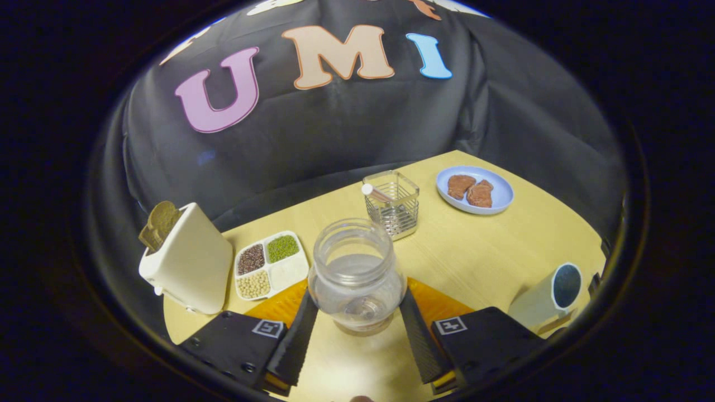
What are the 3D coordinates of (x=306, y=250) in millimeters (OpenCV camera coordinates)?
(-101, 88, 308)

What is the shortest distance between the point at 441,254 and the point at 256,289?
309mm

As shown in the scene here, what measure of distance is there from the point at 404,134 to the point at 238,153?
532mm

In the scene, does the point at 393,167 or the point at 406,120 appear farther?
the point at 393,167

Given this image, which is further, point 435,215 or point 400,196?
point 435,215

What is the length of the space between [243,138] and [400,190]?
0.429 metres

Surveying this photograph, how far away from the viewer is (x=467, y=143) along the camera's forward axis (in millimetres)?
754

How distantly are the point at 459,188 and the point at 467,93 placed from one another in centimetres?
64.4

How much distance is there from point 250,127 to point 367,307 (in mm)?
515

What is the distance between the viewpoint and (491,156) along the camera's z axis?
0.827m

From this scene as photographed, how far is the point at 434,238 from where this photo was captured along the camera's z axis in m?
0.297

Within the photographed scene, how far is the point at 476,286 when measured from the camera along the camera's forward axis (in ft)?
0.679

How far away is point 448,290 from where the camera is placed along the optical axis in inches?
8.40

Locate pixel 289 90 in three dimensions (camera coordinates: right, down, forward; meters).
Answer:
(-0.193, -0.353, 0.354)

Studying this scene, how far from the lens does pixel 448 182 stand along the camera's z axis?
40.5 centimetres

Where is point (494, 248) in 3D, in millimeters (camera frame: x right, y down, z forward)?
(230, 80, 252)

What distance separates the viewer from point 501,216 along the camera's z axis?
309 millimetres

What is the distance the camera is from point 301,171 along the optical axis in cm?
51.6

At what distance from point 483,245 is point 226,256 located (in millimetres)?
487

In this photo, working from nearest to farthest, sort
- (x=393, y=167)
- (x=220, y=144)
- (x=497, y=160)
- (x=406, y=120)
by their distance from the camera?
(x=220, y=144) < (x=406, y=120) < (x=393, y=167) < (x=497, y=160)

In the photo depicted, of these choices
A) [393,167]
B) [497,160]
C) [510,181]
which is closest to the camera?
[510,181]

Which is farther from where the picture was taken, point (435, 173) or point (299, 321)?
point (435, 173)

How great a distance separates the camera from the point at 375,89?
1.449 feet
